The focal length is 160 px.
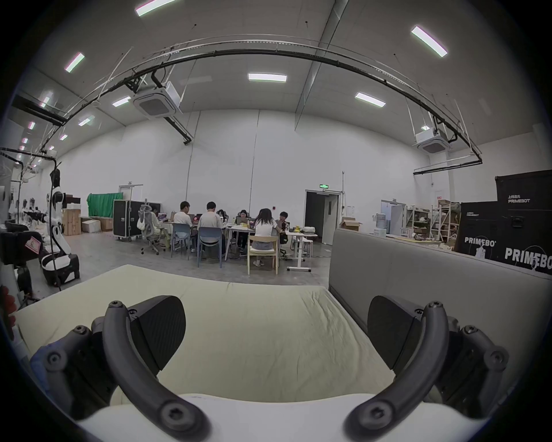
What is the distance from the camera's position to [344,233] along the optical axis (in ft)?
3.610

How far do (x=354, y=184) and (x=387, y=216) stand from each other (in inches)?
113.27

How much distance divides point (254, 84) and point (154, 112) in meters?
3.566

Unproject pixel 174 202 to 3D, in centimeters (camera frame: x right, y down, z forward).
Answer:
(-410.1, -77.3, 581.5)

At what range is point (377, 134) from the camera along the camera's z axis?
21.272 ft

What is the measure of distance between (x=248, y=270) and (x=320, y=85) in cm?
598.3

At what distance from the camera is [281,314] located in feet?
2.901

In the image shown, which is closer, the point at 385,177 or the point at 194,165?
the point at 194,165

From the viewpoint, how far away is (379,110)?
15.720ft

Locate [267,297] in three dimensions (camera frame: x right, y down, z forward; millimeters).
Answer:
(-59, 543, 1085)

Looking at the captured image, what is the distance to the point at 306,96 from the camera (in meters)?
4.088

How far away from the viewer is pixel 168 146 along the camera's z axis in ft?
18.576

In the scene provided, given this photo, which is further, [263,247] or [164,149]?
[164,149]

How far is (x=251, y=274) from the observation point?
113.00 inches

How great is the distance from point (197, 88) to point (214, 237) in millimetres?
5566

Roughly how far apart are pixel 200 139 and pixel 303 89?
4482mm

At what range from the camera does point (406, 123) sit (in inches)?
195.77

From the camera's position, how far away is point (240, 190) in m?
6.020

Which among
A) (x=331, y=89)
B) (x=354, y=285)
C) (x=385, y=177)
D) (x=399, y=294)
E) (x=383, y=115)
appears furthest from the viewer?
(x=385, y=177)

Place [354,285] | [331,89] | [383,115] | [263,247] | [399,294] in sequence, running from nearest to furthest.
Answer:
1. [399,294]
2. [354,285]
3. [263,247]
4. [331,89]
5. [383,115]

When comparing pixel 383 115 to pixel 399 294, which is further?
pixel 383 115

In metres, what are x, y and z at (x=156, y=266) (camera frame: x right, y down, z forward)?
(-2.296, 0.855, 2.542)

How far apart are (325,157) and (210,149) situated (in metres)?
4.705
